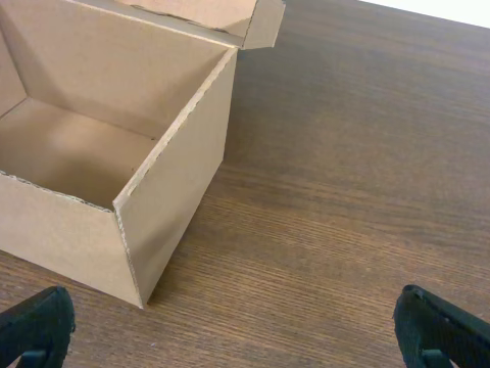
| side shift to align with the box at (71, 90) | 13.6 cm to the left |
| depth to the box | 27.0 cm |
